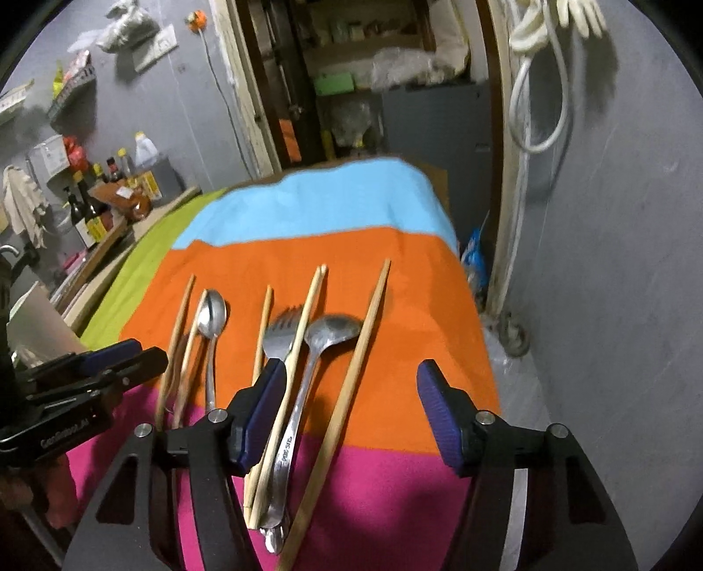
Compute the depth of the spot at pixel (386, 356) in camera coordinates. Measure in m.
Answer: Somewhere near 0.162 metres.
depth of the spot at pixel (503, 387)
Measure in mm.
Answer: About 805 millimetres from the camera.
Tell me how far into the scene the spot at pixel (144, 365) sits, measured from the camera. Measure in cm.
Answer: That's 13.2 centimetres.
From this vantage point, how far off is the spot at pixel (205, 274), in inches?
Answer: 10.6 inches from the camera.
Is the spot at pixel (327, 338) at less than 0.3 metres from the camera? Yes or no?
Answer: Yes
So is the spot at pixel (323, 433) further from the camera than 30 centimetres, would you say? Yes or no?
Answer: No
